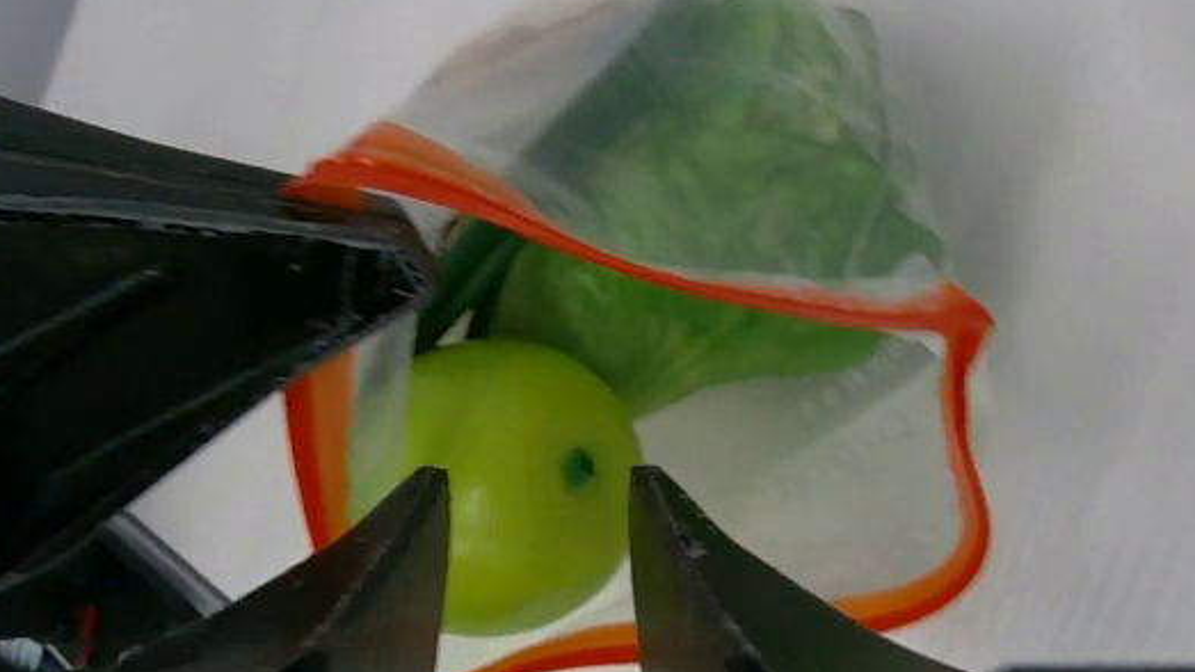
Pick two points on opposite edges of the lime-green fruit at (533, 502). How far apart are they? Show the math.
Physical size: about 6.6 cm
Opposite edges: (495, 339), (561, 617)
Size in the image = sqrt((561 - 495)^2 + (617 - 339)^2) = 286 px
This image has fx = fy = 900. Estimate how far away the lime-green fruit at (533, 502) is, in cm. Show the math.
Distance = focal length * physical size / size in the image = 900 * 6.6 / 286 = 20.8 cm
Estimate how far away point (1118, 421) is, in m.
0.25
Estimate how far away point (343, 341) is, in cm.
13.5
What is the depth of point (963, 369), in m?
0.27
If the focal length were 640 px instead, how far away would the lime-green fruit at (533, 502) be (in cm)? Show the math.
Distance = focal length * physical size / size in the image = 640 * 6.6 / 286 = 14.8 cm
